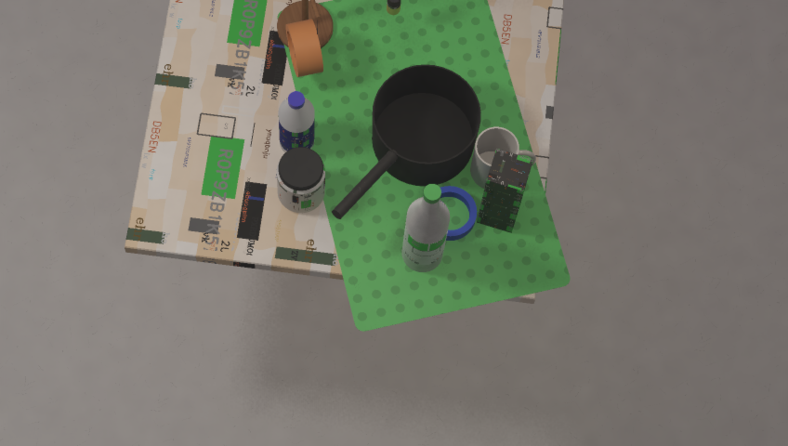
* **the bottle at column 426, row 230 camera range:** 323cm.
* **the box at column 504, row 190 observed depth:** 327cm.
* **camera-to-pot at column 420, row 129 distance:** 351cm.
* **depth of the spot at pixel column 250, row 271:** 408cm.
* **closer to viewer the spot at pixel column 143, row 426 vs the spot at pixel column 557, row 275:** The spot at pixel column 557, row 275.
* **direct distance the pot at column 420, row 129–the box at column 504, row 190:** 30cm.
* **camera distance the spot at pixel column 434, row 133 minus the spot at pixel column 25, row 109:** -69cm.
